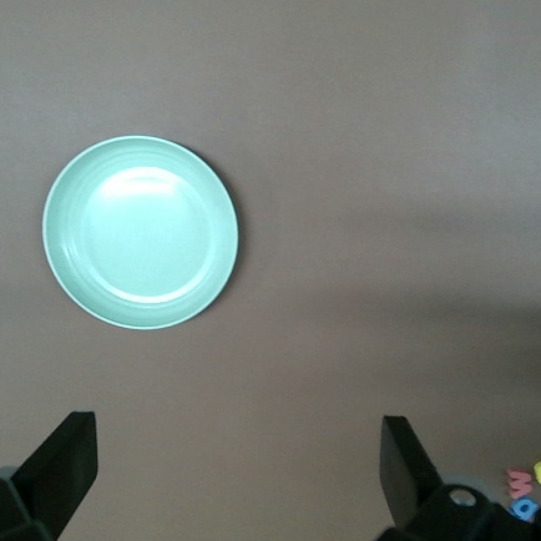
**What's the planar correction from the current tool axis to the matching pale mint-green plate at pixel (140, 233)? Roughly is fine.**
left: 128 mm, up: 56 mm

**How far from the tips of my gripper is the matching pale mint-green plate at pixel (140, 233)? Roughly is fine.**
381 mm

